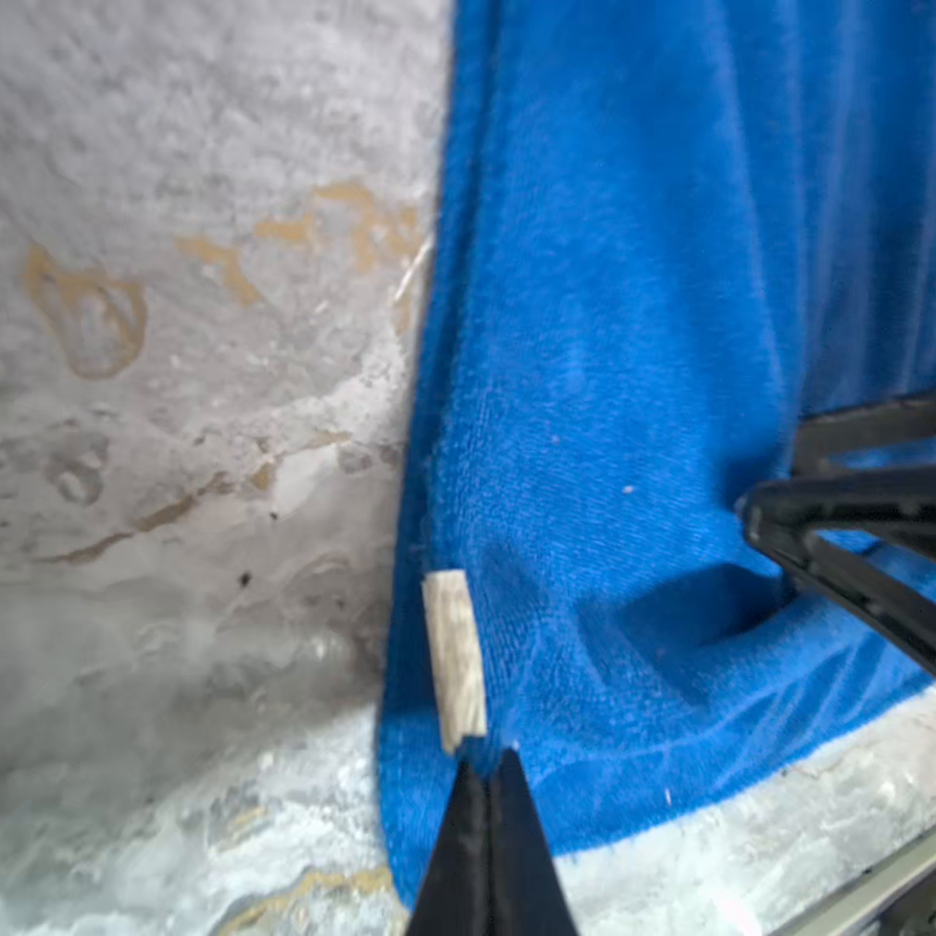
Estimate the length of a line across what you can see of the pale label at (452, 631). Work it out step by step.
True size ≈ 2.6 cm
Opposite edges: (445, 570), (466, 738)
Size in the image = sqrt((466 - 445)^2 + (738 - 570)^2) = 169 px
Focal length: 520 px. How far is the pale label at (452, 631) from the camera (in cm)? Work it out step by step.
Distance = focal length * true size / size in the image = 520 * 2.6 / 169 = 8.0 cm
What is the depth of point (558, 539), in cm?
11.3
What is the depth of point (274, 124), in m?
0.078
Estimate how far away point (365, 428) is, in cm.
9.5
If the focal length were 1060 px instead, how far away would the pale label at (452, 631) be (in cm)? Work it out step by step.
Distance = focal length * true size / size in the image = 1060 * 2.6 / 169 = 16.3 cm
